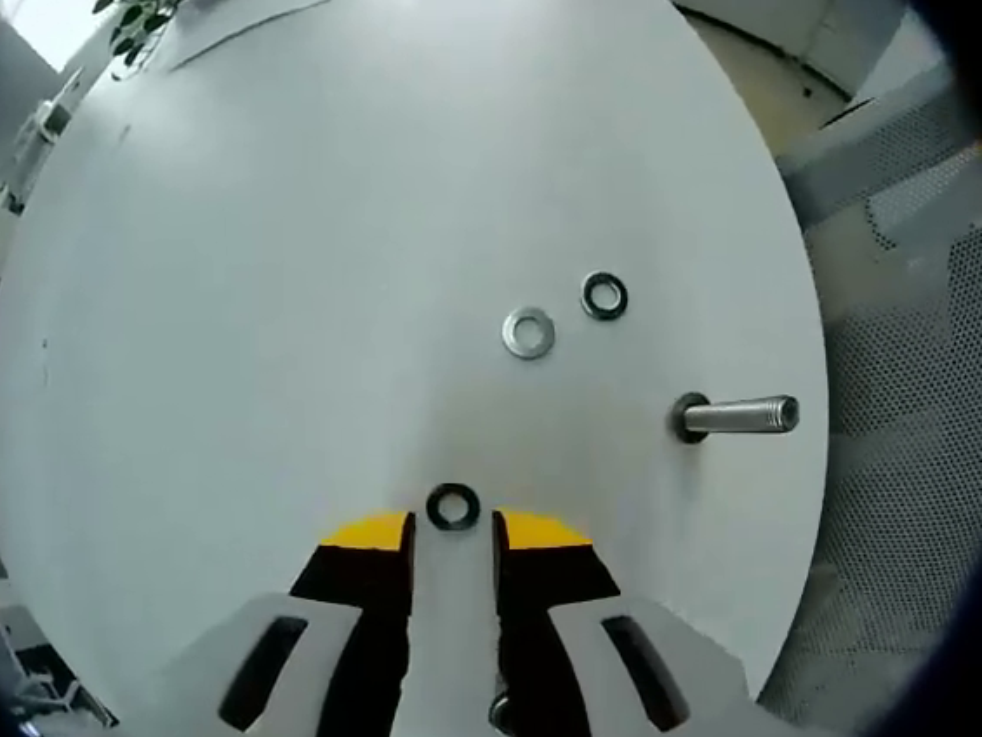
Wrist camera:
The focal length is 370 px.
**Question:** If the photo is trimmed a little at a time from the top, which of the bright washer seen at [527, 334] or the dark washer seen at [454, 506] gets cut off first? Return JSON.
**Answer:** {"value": "the bright washer"}

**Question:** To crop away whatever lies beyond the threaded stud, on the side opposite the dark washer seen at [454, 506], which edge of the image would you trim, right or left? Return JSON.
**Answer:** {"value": "right"}

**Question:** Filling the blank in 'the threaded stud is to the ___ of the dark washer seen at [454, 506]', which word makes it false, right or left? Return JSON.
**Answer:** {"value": "left"}

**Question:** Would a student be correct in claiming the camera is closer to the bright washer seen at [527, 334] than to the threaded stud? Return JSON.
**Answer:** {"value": "no"}

